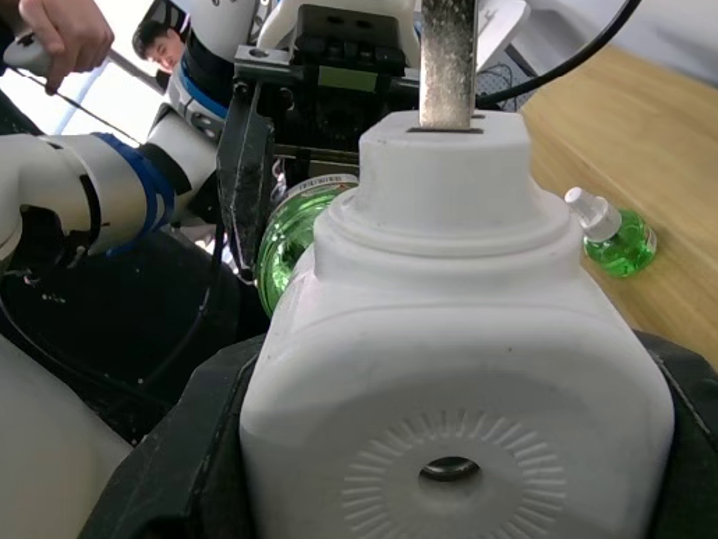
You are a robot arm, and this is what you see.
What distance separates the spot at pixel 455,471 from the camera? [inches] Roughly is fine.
3 inches.
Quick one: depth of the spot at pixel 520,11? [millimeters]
718 millimeters.
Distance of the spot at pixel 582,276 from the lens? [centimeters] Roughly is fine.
7 centimeters.
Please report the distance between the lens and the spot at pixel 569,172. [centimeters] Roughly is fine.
47 centimeters.
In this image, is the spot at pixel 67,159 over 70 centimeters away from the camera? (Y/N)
N.
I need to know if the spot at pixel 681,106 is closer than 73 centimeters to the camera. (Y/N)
Y.
